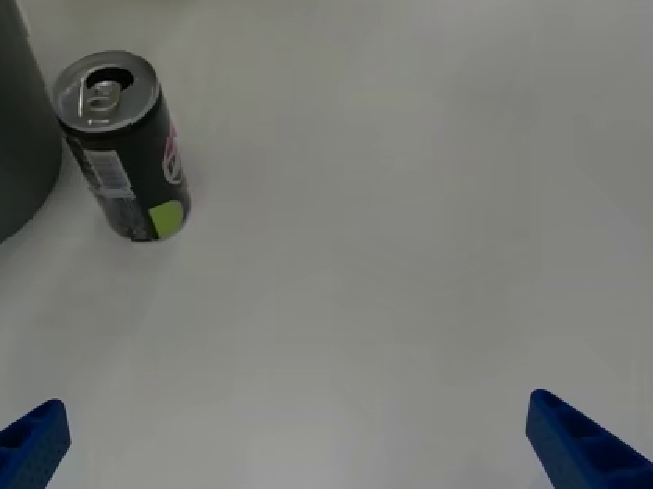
(1) Looking at the can, how wide is it? Answer in inches.
Solution: 2.0in
(2) At what distance from the camera does the can appear? Answer in inches.
Solution: 11.2in
(3) Give the true size of the can along its longest axis. Answer in inches.
Solution: 4.3in
